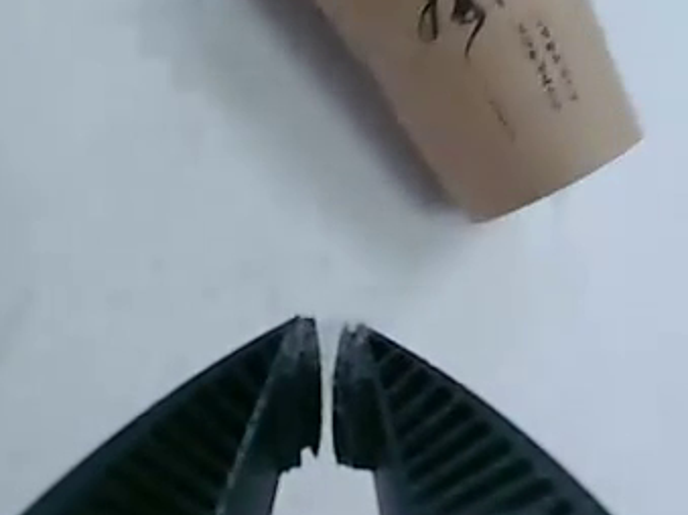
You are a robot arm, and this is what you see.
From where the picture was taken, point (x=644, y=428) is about 27 centimeters away.
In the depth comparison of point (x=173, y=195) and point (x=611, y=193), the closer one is point (x=173, y=195).
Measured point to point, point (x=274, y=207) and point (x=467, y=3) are 8 centimeters apart.
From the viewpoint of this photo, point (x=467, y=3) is 22 centimeters away.
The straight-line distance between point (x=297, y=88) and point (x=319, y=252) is 5 centimeters.
